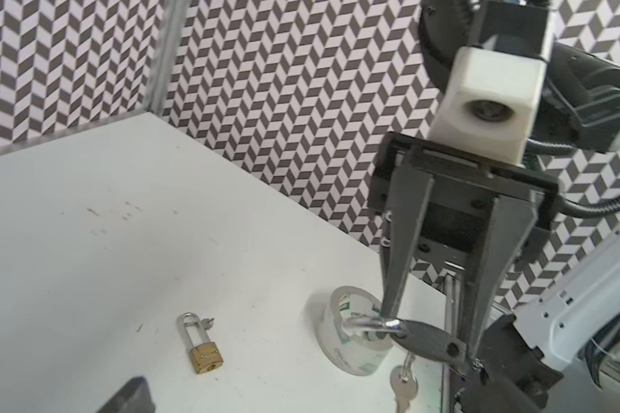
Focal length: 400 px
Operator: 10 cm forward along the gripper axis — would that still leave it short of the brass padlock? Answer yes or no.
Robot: yes
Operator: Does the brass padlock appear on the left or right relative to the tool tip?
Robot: left
